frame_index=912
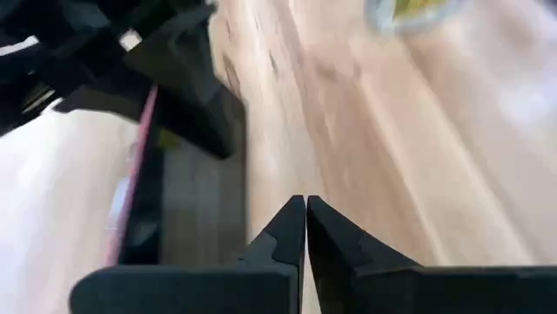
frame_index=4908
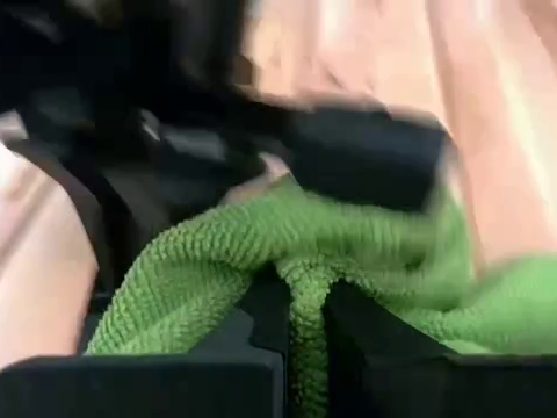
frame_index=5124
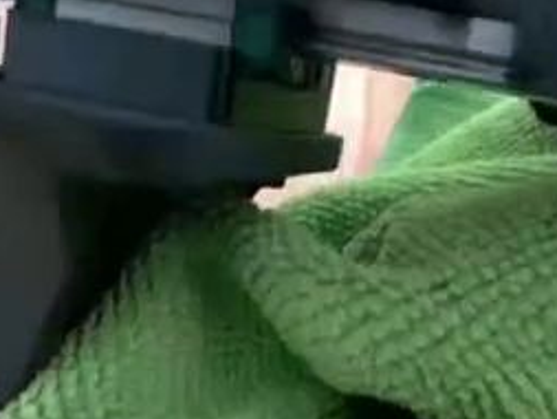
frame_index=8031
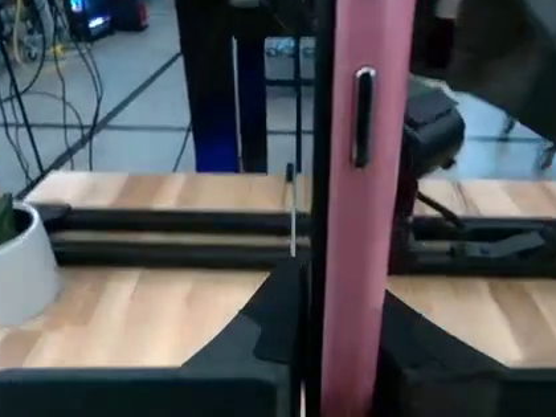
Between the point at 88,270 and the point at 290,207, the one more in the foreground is the point at 88,270.
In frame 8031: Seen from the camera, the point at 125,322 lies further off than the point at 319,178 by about 294 millimetres.
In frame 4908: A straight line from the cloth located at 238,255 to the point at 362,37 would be 291 millimetres long.
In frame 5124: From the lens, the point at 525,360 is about 77 millimetres away.
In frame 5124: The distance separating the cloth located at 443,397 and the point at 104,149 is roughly 46 millimetres.
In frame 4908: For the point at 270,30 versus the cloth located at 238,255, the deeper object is the point at 270,30.
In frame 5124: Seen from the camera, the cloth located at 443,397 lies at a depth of 78 millimetres.
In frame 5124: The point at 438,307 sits 79 millimetres from the camera.
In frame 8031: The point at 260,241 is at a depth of 420 millimetres.
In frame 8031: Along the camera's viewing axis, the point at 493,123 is 2503 millimetres out.
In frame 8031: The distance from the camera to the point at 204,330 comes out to 344 millimetres.
